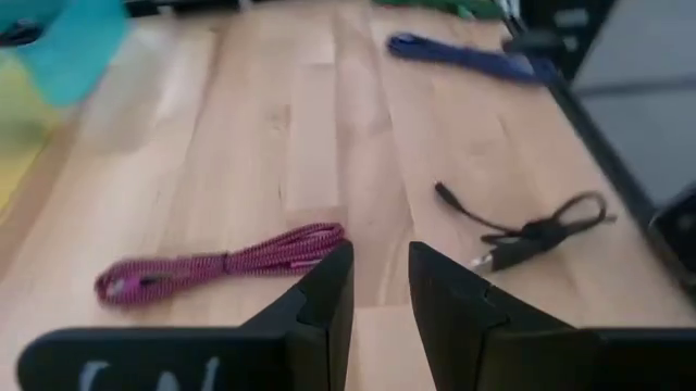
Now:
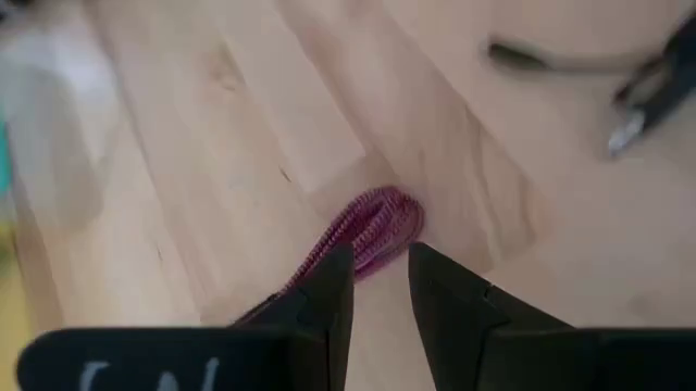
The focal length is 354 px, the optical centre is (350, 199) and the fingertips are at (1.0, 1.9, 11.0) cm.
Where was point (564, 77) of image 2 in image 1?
[468, 220]
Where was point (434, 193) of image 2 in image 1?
[365, 247]
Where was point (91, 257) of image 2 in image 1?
[102, 176]
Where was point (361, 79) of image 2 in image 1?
[359, 165]
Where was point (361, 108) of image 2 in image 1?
[350, 180]
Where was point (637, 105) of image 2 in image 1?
[491, 251]
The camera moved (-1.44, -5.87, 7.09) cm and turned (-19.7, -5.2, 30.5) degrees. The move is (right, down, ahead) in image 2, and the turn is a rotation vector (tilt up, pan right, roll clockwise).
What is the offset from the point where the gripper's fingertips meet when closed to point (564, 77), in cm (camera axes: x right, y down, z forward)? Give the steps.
Same point in image 1: (468, 220)
Lens distortion: small
With the camera's turn undone = (468, 220) rotated by (19.7, 5.2, -30.5) degrees = (473, 19)
Shift in x = 473 − 564 = -91 px
Pixels from centre = 473 − 350 = 123 px
Depth = (focal length × move right − pixels from centre × move ahead) ÷ shift = (354 × (-1.44) − 123 × 7.09) ÷ (-91) = (-509.76 − 872.07) ÷ (-91) = -1381.83 ÷ (-91) = 15.2 cm
Right of the camera = (x − centre x) × depth ÷ focal length = (564 − 350) × 15.2 ÷ 354 = 9.2 cm
Down from the camera = (y − centre y) × depth ÷ focal length = (77 − 199) × 15.2 ÷ 354 = -5.2 cm
Offset = (right, down, depth) − fingertips = (9.2, -5.2, 15.2) − (1.0, 1.9, 11.0) = (8.2, -7.1, 4.2) cm
If I closed now, would that point be between the fingertips? no
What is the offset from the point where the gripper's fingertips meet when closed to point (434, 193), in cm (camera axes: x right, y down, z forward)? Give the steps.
Same point in image 1: (365, 247)
Lens distortion: small
With the camera's turn undone = (365, 247) rotated by (19.7, 5.2, -30.5) degrees = (387, 106)
Shift in y = 106 − 193 = -87 px
Pixels from centre = 106 − 199 = -93 px
Depth = (focal length × move down − pixels from centre × move ahead) ÷ shift = (354 × (-5.87) − (-93) × 7.09) ÷ (-87) = (-2077.98 − (-659.37)) ÷ (-87) = -1418.61 ÷ (-87) = 16.3 cm
Right of the camera = (x − centre x) × depth ÷ focal length = (434 − 350) × 16.3 ÷ 354 = 3.9 cm
Down from the camera = (y − centre y) × depth ÷ focal length = (193 − 199) × 16.3 ÷ 354 = -0.3 cm
Offset = (right, down, depth) − fingertips = (3.9, -0.3, 16.3) − (1.0, 1.9, 11.0) = (2.9, -2.2, 5.3) cm
If I closed now, would that point be between the fingertips? no
